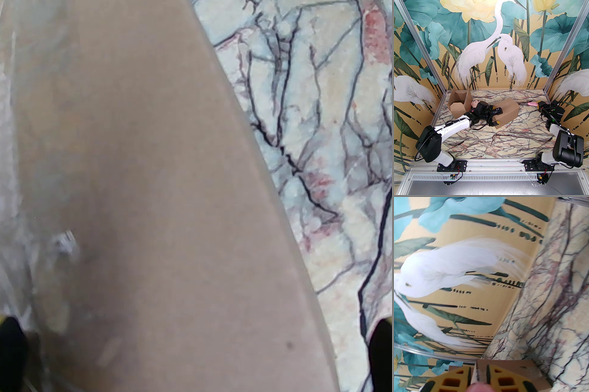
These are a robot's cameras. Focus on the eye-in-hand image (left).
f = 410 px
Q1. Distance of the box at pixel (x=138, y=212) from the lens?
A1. 9.5 cm

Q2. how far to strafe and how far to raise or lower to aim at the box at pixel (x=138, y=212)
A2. 0.8 cm left, then 2.6 cm up

